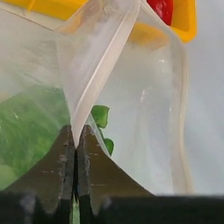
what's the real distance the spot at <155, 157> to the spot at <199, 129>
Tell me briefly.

Close to 7.3 cm.

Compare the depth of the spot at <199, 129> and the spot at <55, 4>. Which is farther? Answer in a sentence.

It would be the spot at <199, 129>.

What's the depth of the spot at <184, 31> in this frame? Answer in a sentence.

It's about 43.6 cm away.

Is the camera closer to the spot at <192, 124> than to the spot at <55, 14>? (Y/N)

N

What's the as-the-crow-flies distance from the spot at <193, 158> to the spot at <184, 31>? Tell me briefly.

Just about 16.1 cm.

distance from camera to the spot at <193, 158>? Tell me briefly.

45.1 cm from the camera.

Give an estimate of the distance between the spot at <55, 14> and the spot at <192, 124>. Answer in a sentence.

It's about 22.7 cm.

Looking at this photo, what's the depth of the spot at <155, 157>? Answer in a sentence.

It's 44.4 cm away.

